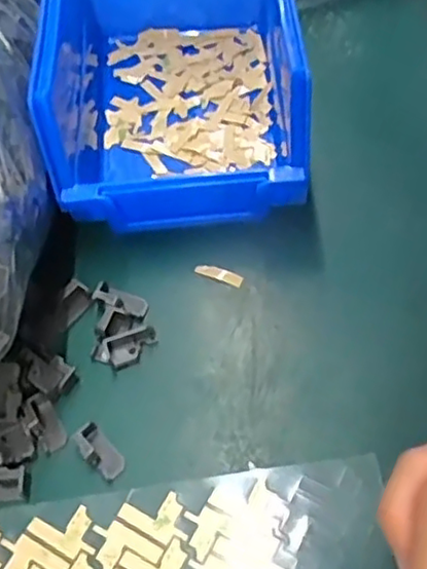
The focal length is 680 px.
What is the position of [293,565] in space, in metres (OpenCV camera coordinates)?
(0.028, 0.099, 0.237)

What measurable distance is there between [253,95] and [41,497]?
0.21 meters

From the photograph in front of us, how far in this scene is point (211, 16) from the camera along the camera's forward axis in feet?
1.17

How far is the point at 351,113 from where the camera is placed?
0.34 m

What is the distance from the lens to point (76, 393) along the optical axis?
275 millimetres

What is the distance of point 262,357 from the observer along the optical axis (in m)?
0.28

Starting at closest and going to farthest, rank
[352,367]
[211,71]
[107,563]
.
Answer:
[107,563] < [352,367] < [211,71]

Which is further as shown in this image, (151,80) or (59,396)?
(151,80)

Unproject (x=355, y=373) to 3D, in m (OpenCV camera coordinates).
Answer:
(0.057, 0.036, 0.270)

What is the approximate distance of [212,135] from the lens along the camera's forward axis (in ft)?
1.07

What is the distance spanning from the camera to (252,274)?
11.56 inches

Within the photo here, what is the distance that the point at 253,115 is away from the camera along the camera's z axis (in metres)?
0.33

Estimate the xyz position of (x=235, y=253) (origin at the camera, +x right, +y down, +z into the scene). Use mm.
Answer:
(10, -14, 298)

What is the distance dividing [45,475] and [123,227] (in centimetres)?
10.5

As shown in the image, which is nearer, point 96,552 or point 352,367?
point 96,552

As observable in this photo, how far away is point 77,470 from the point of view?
0.851ft

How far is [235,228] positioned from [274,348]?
0.196 ft

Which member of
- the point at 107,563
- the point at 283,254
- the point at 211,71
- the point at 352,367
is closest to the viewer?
the point at 107,563

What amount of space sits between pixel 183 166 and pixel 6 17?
3.83 inches

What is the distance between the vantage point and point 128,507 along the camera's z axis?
0.25 meters

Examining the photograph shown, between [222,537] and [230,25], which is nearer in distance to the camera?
[222,537]

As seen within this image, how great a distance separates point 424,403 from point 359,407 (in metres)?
0.03

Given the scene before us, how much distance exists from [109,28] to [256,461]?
0.779ft
